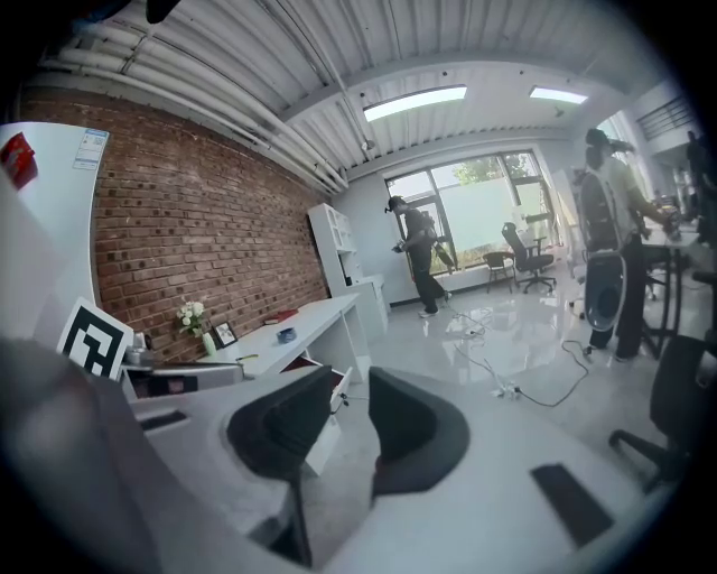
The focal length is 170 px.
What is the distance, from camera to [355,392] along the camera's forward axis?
1236mm

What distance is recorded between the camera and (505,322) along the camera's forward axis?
1.412 meters

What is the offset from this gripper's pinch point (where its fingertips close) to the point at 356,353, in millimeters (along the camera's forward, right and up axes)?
(1525, 84, -624)

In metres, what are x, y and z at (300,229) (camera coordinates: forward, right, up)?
(1.977, -0.591, 0.700)

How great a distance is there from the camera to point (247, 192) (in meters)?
1.271

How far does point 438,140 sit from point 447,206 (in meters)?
1.279

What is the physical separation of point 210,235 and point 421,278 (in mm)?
2275

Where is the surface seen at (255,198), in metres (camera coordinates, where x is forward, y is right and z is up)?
(1.364, -0.867, 0.815)

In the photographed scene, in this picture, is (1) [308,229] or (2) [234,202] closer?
(2) [234,202]

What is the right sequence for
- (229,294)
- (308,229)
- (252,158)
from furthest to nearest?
(308,229), (252,158), (229,294)

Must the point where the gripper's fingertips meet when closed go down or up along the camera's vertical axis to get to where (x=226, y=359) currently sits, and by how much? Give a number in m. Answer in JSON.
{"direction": "down", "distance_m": 0.291}

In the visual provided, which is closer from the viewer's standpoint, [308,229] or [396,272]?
[308,229]

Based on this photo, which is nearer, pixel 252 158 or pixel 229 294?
pixel 229 294

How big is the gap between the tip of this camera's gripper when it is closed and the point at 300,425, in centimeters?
4.4

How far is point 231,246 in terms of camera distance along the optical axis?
1.079m

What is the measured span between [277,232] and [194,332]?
1182 mm

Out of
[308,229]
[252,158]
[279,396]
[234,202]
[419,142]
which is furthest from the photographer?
[419,142]

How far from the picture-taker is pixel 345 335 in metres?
1.304

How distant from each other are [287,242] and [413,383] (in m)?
1.837

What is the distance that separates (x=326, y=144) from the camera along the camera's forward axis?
6.699 ft

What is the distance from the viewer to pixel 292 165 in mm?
1833

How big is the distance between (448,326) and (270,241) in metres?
2.128

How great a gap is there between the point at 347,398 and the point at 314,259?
1.603 m

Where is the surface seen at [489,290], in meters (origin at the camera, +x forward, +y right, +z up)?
(2.364, 2.340, -0.077)

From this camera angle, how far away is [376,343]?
196.0cm

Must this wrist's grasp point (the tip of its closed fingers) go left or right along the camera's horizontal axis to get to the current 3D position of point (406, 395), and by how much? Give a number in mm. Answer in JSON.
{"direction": "right", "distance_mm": 33}

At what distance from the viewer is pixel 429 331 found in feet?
6.087
